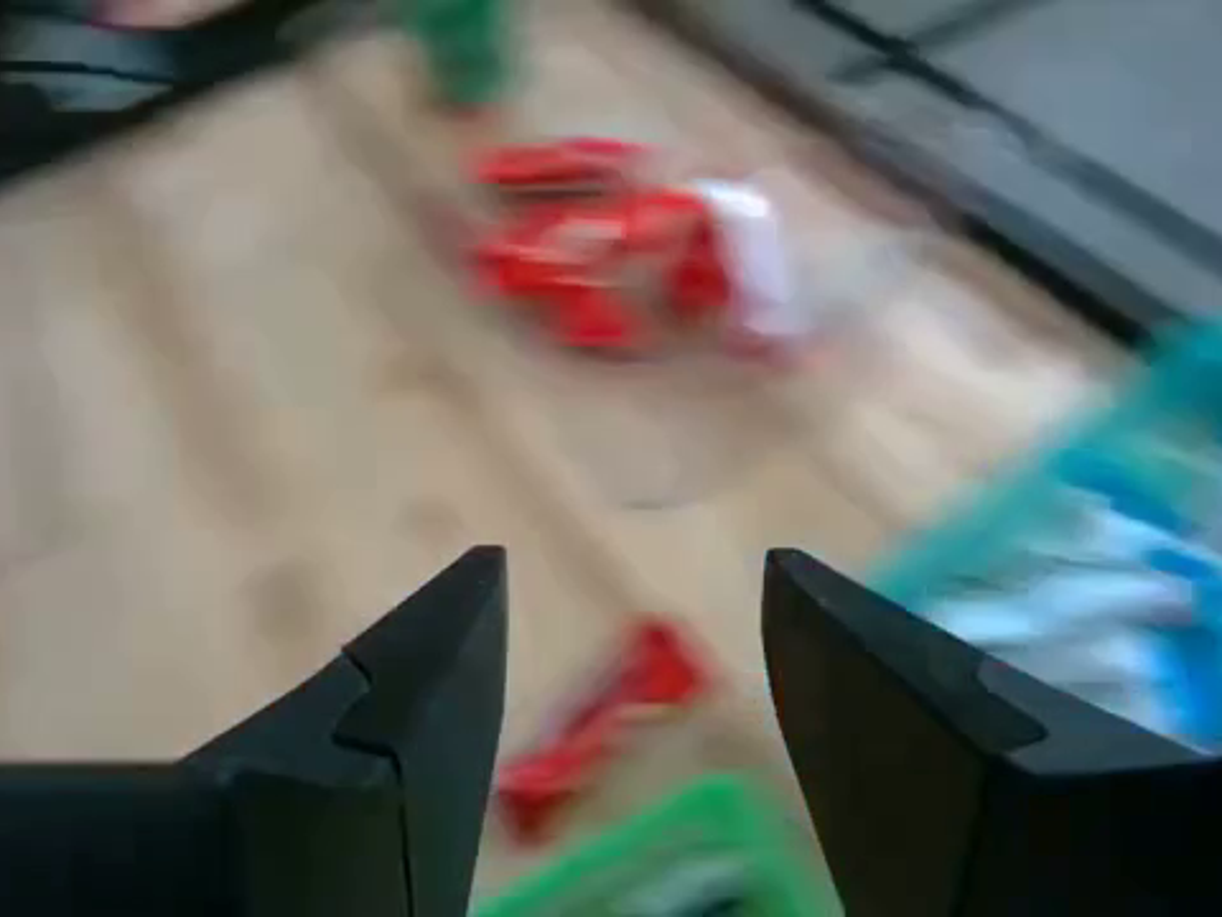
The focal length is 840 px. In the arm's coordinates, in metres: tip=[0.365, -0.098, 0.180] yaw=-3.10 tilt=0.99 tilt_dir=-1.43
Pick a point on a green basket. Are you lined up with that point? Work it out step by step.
Green basket: at (714, 818)
Where the gripper would land if lowered straight down: (693, 820)
Offset right in the picture ≈ 0.005 m
Offset up in the picture ≈ 0.000 m
Picture right, in the arm's axes = (cos(yaw), sin(yaw)) = (cos(-3.10), sin(-3.10)) = (-0.999, -0.042)
Picture up, in the arm's axes = (-sin(yaw), cos(yaw)) = (0.042, -0.999)
Move = offset right × picture right + offset up × picture up = 0.005 × (-0.999, -0.042) + 0.000 × (0.042, -0.999) = (-0.005, 0.000) m
Target = tip + move = (0.365, -0.098) + (-0.005, 0.000) = (0.360, -0.098) m
Distance to move = √((-0.005)² + 0.000²) = 0.005 m
Lined up (within 0.02 m)? 0.005 < 0.02, so yes
